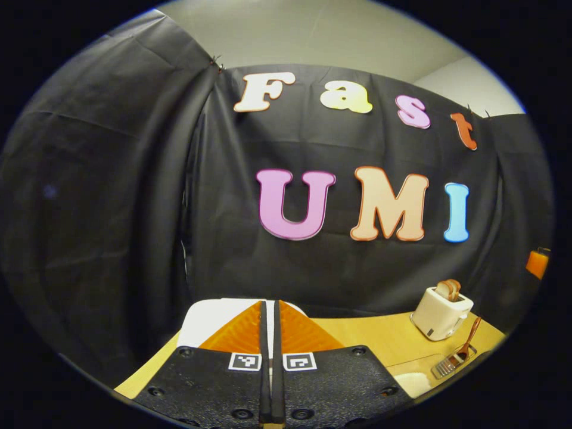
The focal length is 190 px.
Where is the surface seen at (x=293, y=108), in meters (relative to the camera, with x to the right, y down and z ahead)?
(0.042, -0.521, 0.706)

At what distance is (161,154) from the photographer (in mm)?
540

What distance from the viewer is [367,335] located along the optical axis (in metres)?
0.462

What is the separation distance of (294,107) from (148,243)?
0.838 metres

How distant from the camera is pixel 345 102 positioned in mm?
656

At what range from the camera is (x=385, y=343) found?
408 mm

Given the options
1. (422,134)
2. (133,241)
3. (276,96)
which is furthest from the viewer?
(276,96)

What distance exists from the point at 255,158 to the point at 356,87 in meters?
0.606

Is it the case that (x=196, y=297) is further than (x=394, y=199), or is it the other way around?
(x=196, y=297)

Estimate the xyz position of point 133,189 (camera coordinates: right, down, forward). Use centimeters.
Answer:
(-44.5, -8.6, 42.6)

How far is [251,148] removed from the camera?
738 millimetres

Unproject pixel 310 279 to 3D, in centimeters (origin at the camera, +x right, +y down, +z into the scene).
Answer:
(9.6, 28.4, 69.2)

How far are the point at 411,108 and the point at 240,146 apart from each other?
2.672 feet

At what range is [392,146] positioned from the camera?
0.621 m

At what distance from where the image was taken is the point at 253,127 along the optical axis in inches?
28.97

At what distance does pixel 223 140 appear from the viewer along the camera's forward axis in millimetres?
731

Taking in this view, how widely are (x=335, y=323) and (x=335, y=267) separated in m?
0.242

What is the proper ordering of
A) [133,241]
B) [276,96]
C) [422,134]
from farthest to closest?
[276,96] → [422,134] → [133,241]

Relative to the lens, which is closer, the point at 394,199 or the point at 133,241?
the point at 133,241

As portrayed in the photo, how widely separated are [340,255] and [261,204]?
369mm

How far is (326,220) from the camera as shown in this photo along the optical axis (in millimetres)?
675

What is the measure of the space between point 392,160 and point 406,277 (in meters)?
0.535
